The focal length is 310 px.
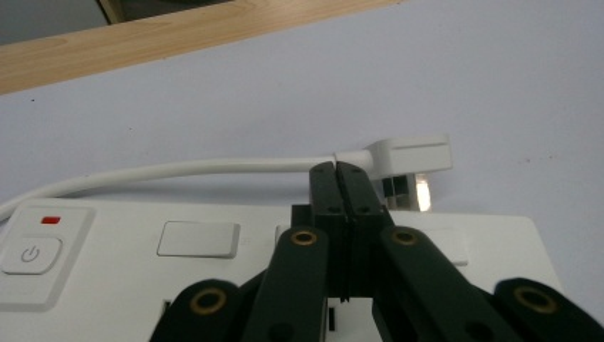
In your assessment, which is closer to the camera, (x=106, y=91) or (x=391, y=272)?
(x=391, y=272)

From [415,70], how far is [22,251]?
0.233 metres

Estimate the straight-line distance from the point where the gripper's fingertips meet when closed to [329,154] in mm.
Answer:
63

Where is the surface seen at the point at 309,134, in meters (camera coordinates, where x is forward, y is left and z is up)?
(0.182, -0.004, 0.021)

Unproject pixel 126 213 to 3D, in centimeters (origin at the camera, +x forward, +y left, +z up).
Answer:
(12.4, 7.1, -1.7)

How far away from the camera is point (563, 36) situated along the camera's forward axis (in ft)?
0.810

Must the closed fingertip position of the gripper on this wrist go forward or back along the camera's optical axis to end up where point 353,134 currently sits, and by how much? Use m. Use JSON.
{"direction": "forward", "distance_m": 0.070}

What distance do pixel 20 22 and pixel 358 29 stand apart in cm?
127.7

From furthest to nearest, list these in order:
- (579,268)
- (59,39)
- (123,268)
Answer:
1. (59,39)
2. (579,268)
3. (123,268)

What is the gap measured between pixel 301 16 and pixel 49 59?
0.212m

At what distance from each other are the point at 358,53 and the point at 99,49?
0.691ft

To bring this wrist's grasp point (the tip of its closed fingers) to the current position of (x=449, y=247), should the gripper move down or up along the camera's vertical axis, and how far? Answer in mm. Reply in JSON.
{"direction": "down", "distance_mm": 22}

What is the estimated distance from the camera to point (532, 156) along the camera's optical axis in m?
0.178

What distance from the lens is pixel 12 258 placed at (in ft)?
0.359

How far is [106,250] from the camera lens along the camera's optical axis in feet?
0.377

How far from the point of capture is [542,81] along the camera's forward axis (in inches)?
8.48

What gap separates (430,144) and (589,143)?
127 mm

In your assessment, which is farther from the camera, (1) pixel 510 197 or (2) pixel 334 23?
(2) pixel 334 23

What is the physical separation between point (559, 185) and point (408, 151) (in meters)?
0.102

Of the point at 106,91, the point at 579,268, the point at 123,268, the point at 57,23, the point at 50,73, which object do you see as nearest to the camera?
the point at 123,268

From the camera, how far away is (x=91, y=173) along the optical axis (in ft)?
0.534

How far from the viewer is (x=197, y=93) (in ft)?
0.650

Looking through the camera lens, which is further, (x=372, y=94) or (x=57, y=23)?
(x=57, y=23)

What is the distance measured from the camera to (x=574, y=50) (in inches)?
9.33

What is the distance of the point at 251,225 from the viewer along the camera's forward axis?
122 millimetres

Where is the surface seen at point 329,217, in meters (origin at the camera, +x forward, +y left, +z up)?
(0.077, -0.007, -0.011)

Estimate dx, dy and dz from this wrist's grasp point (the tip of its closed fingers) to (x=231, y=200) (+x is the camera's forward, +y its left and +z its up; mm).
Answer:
(43, 45, -7)
